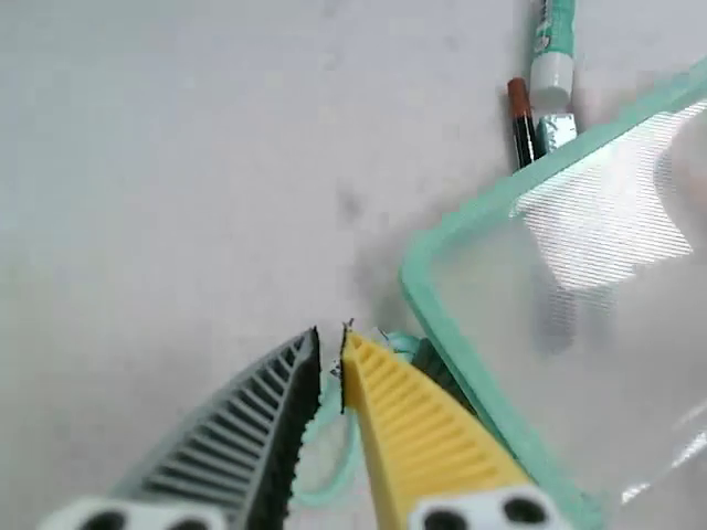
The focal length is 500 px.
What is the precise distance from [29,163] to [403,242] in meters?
0.214

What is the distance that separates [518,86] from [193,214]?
178 mm

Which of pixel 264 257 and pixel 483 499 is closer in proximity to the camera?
pixel 483 499

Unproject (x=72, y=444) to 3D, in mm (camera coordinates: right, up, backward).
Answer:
(-123, -79, -220)

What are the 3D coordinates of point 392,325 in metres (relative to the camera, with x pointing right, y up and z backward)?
(0.018, -0.028, -0.227)

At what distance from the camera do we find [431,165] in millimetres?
256

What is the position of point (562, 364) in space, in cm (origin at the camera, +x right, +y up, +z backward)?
(9.0, -4.3, -21.4)

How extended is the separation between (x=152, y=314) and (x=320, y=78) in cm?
15.7

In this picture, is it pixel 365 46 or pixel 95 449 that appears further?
pixel 365 46

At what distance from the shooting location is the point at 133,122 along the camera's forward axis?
28.5 cm

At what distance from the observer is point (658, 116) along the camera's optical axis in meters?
0.251

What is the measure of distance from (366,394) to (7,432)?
202 mm

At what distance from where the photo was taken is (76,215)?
0.868ft

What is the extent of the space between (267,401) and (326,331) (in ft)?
0.400

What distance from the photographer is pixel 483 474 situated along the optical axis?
0.085 m

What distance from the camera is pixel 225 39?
0.302 meters

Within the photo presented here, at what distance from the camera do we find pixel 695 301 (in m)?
0.219

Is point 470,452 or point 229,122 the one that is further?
point 229,122

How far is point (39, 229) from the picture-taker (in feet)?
0.864

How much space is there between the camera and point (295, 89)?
28.2cm

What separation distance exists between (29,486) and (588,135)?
0.963ft

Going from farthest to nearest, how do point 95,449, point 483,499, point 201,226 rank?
point 201,226 > point 95,449 > point 483,499

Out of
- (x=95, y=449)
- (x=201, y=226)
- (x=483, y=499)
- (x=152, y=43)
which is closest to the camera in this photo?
(x=483, y=499)
